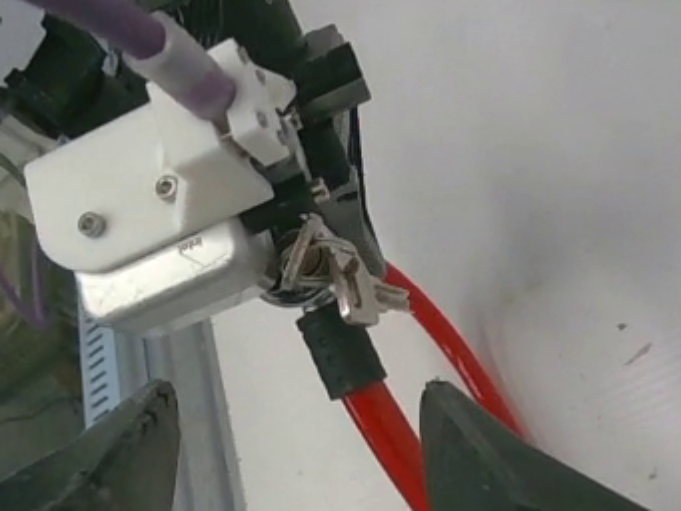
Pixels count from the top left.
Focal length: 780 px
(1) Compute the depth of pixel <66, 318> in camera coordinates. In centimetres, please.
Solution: 63.7 centimetres
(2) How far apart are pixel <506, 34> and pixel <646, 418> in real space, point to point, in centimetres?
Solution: 25.9 centimetres
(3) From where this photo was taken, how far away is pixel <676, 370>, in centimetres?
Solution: 35.5 centimetres
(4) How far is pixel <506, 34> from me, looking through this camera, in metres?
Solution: 0.499 metres
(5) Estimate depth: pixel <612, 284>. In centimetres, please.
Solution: 38.9 centimetres
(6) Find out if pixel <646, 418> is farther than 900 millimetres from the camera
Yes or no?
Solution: No
